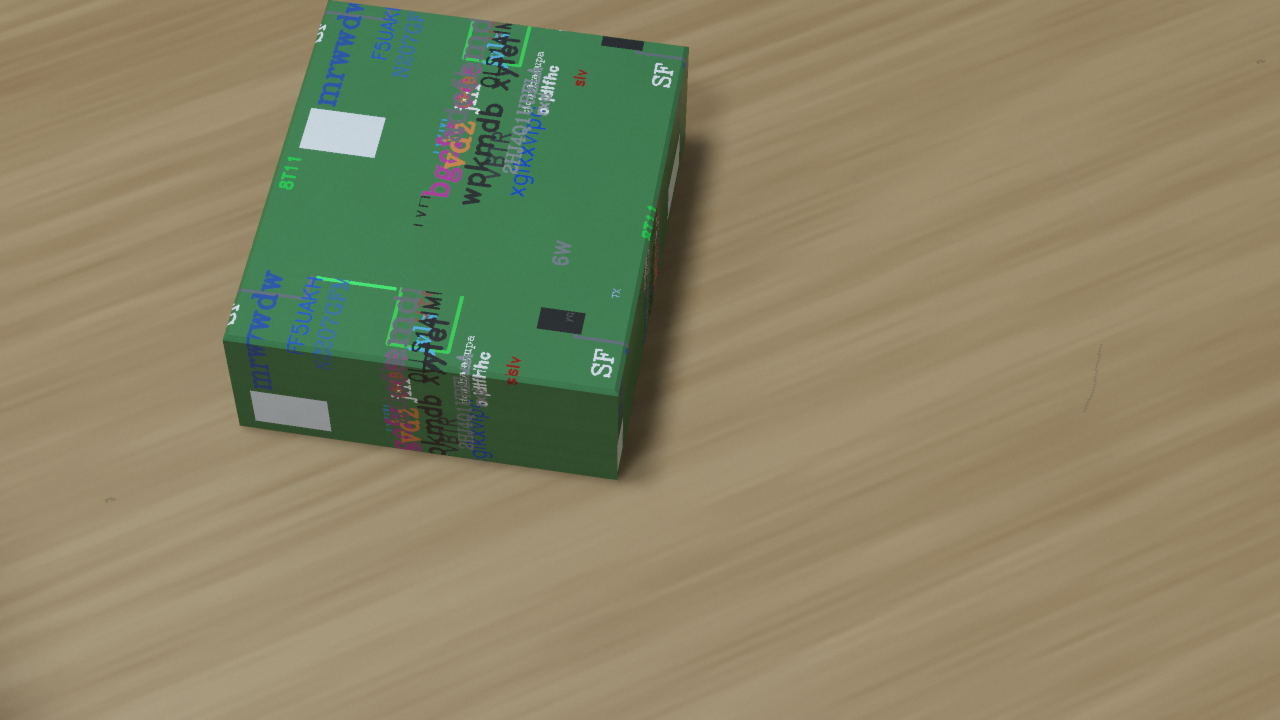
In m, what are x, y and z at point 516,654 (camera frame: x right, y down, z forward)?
(-0.022, 0.052, 0.467)

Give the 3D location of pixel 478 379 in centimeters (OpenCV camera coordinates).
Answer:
(-2.9, 0.3, 46.7)

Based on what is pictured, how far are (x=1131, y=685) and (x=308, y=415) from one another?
0.512ft

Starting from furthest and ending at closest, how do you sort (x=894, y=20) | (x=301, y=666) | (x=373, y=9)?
1. (x=894, y=20)
2. (x=373, y=9)
3. (x=301, y=666)

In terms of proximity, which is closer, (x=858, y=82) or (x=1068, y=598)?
(x=1068, y=598)

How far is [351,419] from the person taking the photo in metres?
0.485

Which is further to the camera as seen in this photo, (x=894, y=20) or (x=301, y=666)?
(x=894, y=20)

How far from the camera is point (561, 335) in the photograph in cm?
47.1

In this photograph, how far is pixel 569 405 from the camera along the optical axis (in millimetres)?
470

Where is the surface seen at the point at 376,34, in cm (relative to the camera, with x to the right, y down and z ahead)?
(-5.1, -6.3, 51.1)

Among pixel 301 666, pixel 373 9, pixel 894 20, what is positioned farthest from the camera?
pixel 894 20

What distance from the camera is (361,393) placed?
0.477 m

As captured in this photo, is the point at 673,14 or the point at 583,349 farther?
the point at 673,14

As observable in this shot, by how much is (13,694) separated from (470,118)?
135mm

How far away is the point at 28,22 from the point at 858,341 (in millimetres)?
187

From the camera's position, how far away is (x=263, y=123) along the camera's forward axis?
21.11 inches

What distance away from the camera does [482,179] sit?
49.1cm

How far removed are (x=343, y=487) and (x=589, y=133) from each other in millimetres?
81

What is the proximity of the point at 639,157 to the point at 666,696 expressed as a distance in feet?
0.334

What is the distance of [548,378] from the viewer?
18.34 inches

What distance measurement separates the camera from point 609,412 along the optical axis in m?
0.469

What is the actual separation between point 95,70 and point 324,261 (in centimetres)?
9.4

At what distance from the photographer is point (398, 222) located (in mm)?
485
